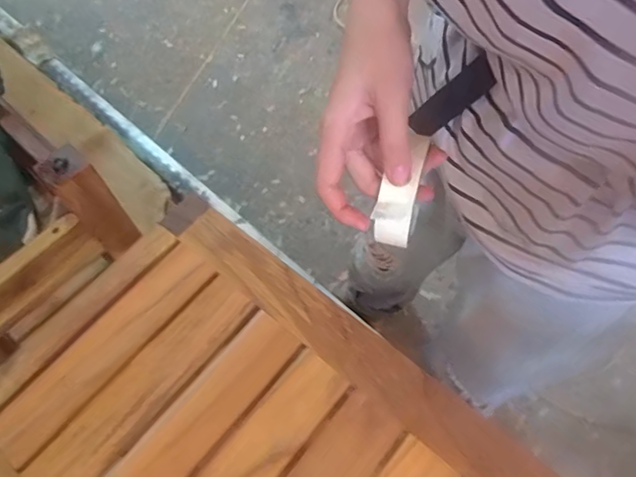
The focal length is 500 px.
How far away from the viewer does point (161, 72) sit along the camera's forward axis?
5.587ft

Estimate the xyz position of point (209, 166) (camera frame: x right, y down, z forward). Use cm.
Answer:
(-34.3, -22.7, 158.1)

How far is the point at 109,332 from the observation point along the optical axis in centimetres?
42.5

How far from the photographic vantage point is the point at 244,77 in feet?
5.746

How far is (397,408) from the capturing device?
390 millimetres

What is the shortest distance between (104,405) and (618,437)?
1.224 metres

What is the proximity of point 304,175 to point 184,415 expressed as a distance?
4.053ft

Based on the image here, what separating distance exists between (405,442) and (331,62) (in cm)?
159.6

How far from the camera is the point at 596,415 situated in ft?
3.976

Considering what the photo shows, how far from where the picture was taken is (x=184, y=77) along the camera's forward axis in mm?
1669

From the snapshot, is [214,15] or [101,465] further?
[214,15]

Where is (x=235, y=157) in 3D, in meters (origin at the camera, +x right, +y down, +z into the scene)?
(-0.265, -0.260, 1.610)

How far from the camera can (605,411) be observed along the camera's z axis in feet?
3.983

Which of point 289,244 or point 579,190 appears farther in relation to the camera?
point 289,244

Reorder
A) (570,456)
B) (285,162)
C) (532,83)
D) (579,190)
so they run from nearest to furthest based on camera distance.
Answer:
(532,83) < (579,190) < (570,456) < (285,162)

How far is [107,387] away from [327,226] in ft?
3.519

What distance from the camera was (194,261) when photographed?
0.456 meters

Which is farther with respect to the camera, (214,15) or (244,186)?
(214,15)

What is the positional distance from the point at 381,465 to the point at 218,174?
129.8 cm

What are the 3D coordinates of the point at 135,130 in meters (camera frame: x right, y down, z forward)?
(-0.433, -0.256, 1.184)

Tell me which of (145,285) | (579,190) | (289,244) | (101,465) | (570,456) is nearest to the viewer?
(579,190)

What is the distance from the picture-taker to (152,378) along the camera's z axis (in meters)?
0.407

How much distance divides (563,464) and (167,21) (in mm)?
1885
